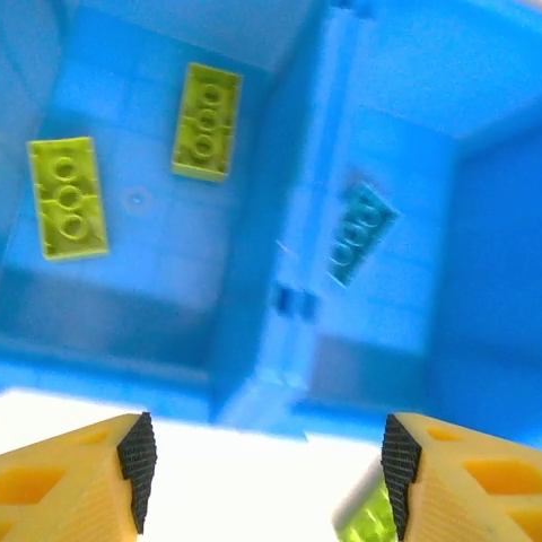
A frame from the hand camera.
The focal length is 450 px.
length (the lime green lego @ (68, 194)): 6.4 cm
required jaw opening for the lime green lego @ (68, 194): 3.4 cm
the blue tray @ (471, 110)–the lime green lego @ (68, 194) distance: 26.5 cm
camera range to the blue tray @ (471, 110): 30.1 cm
